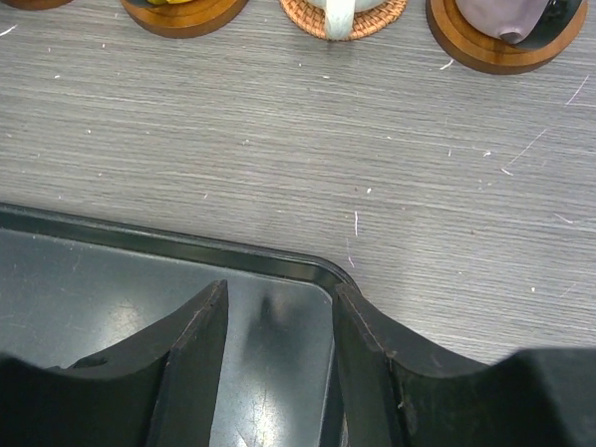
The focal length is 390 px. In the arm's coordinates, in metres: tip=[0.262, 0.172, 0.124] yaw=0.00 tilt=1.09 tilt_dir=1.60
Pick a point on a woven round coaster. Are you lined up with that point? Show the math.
Woven round coaster: at (308, 17)
Going straight down, the gripper lands at: (291, 306)
Error right in the picture ~ 0.014 m
Error up in the picture ~ 0.210 m
Picture right, in the arm's axes = (cos(yaw), sin(yaw)) = (cos(0.00), sin(0.00)) = (1.000, 0.000)
Picture up, in the arm's axes = (-sin(yaw), cos(yaw)) = (0.000, 1.000)
Move = error right * picture right + error up * picture up = 0.014 * (1.000, 0.000) + 0.210 * (0.000, 1.000) = (0.014, 0.210) m
Target = tip + move = (0.262, 0.172) + (0.014, 0.210) = (0.276, 0.382) m
Distance to move = sqrt(0.014**2 + 0.210**2) = 0.210 m
Lined up (within 0.02 m)? 0.210 >= 0.02, so no
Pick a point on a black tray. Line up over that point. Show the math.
Black tray: at (65, 284)
Going straight down, the gripper lands at: (291, 306)
Error right in the picture ~ -0.155 m
Error up in the picture ~ 0.015 m
Picture right, in the arm's axes = (cos(yaw), sin(yaw)) = (cos(0.00), sin(0.00)) = (1.000, 0.000)
Picture up, in the arm's axes = (-sin(yaw), cos(yaw)) = (0.000, 1.000)
Move = error right * picture right + error up * picture up = -0.155 * (1.000, 0.000) + 0.015 * (0.000, 1.000) = (-0.155, 0.015) m
Target = tip + move = (0.262, 0.172) + (-0.155, 0.015) = (0.107, 0.187) m
Distance to move = sqrt((-0.155)**2 + 0.015**2) = 0.156 m
Lined up before moving (within 0.02 m)? 0.156 >= 0.02, so no
